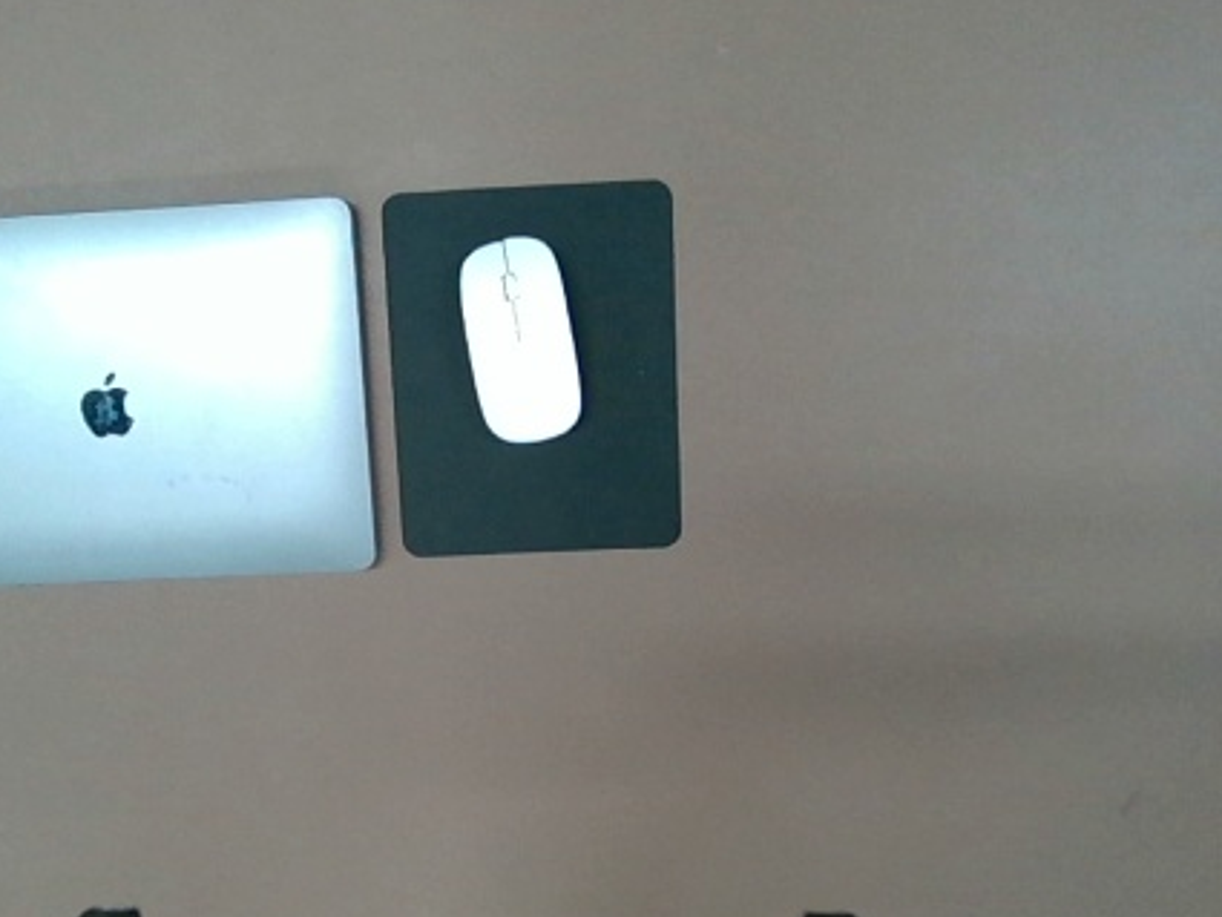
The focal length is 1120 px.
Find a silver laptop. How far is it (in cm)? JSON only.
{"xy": [102, 395], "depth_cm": 64.2}
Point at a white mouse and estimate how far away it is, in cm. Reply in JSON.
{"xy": [516, 314], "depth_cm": 61.5}
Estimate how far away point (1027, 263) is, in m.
0.625
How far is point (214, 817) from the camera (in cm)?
69.0
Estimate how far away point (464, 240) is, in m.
0.629
